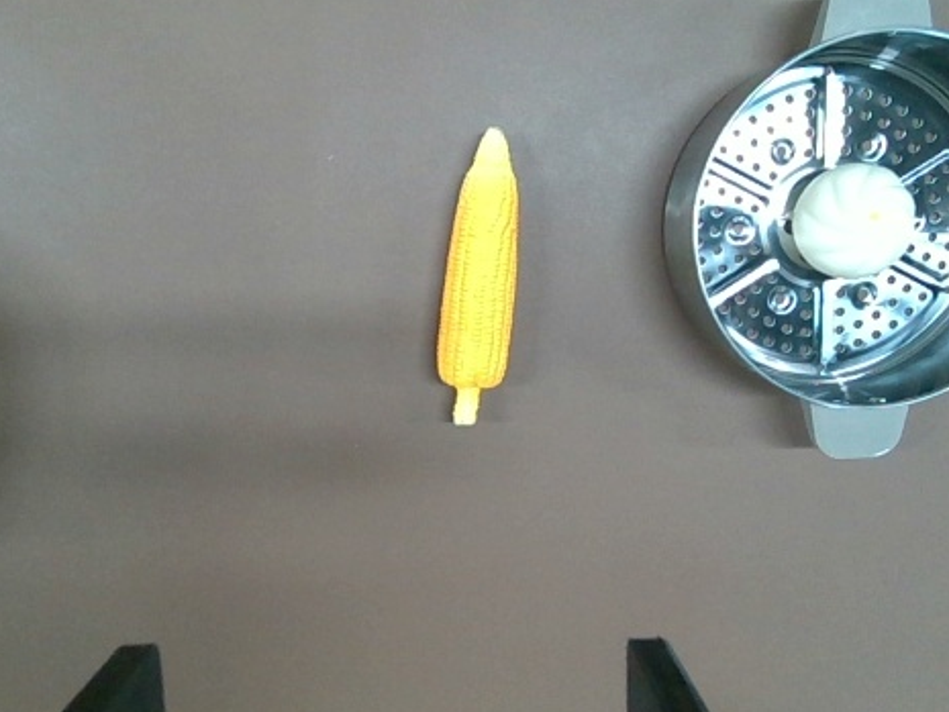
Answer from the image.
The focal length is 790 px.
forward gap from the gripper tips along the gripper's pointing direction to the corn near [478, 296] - 15in
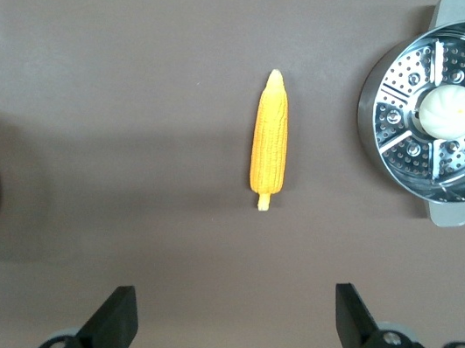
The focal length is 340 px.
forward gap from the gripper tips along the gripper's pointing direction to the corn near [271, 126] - 13in
